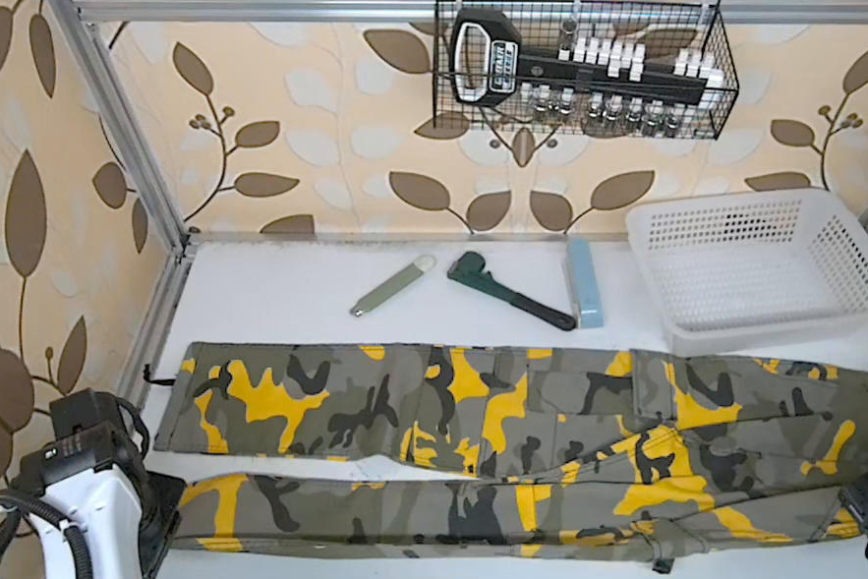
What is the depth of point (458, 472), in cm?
96.4
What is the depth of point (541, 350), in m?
1.085
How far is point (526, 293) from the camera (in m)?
1.149
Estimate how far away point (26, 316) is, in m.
0.871
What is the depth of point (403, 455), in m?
0.973
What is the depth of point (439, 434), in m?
0.993
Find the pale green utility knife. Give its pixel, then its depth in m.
(390, 286), 1.164 m
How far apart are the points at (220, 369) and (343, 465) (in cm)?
24.9
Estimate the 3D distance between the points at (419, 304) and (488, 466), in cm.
30.5
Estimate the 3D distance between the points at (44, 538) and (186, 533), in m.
0.364
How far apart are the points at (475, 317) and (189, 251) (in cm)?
51.7
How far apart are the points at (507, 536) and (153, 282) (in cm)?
75.6
